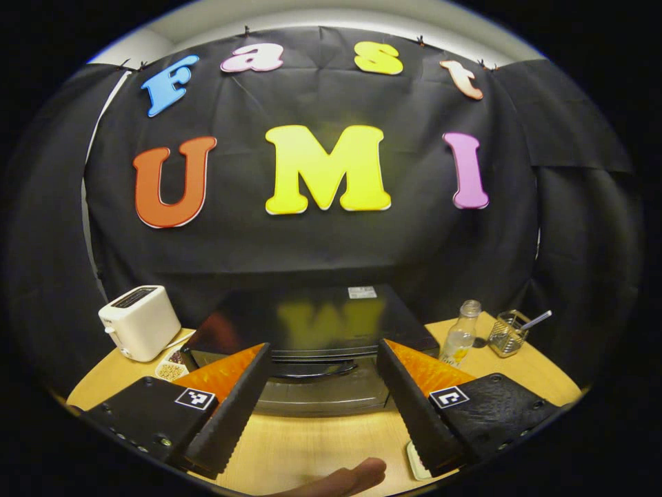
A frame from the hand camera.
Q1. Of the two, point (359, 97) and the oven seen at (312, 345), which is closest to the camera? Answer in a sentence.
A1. The oven seen at (312, 345) is closer to the camera.

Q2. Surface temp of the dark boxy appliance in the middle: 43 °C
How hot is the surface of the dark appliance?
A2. 43 °C

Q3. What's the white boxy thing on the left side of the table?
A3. A toaster

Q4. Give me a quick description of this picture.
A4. A fisheye view of a two-jaw gripper facing a dark boxy appliance on a wooden table, with a toaster, a glass bottle and a wire holder nearby and colourful letters spelling "Fast UMI" on a black curtain behind.

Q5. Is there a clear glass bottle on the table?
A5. Yes, on the right side

